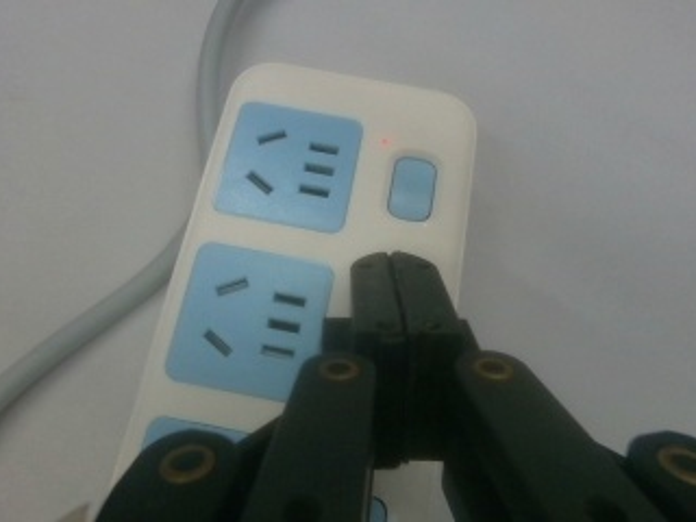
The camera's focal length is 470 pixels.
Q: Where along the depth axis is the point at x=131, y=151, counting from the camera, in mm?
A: 156 millimetres.
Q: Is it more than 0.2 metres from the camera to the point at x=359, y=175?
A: No.
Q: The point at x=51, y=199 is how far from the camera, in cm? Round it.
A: 15 centimetres.
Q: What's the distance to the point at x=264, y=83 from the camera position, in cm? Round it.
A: 13 centimetres.
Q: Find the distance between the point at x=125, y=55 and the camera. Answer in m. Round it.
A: 0.17 metres.
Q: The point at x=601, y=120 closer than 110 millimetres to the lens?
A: No.
